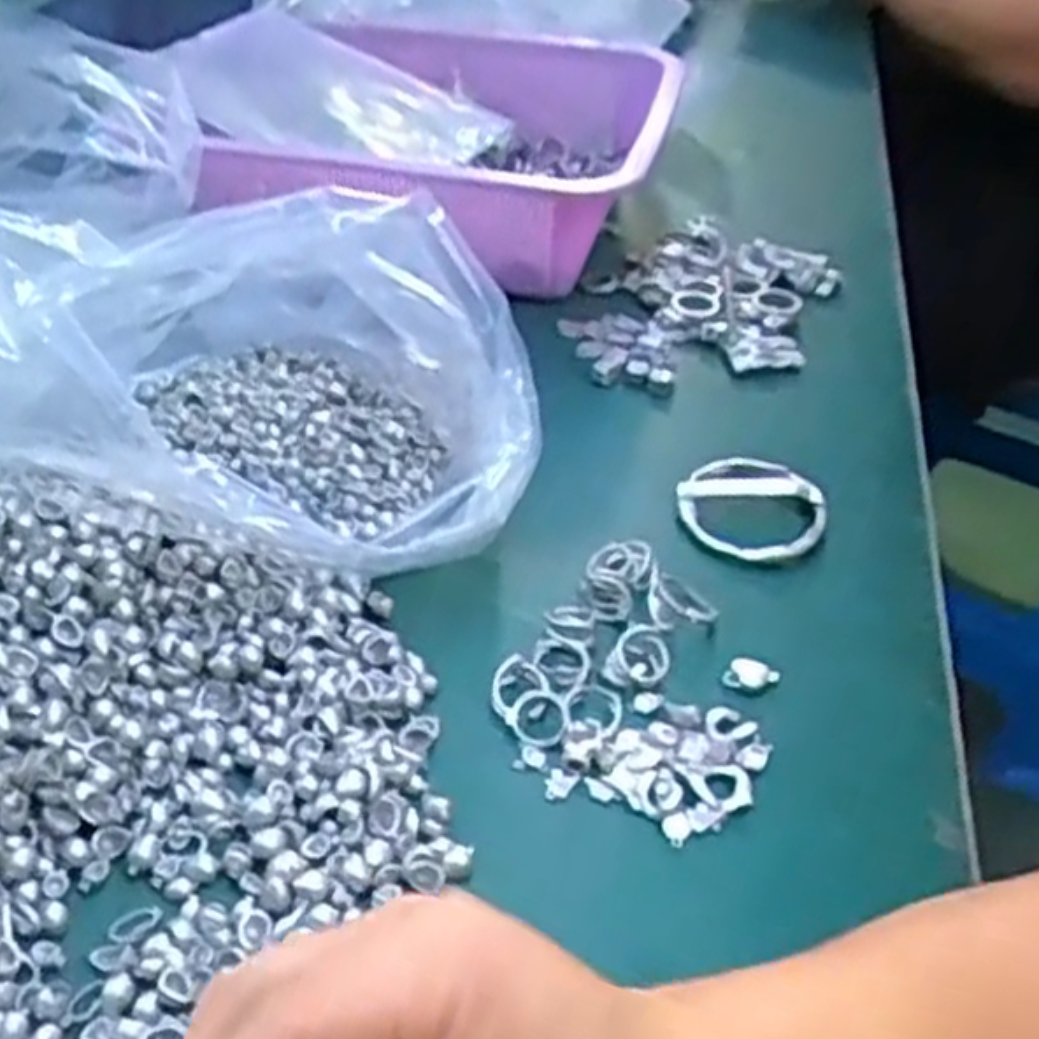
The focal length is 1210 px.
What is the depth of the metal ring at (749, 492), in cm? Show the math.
Endpoints: (675, 512), (828, 512)
Actual size: about 6.4 cm
Apparent size = 828 - 675 = 153 px
Distance from the camera = focal length * actual size / apparent size = 1210 * 6.4 / 153 = 50.6 cm
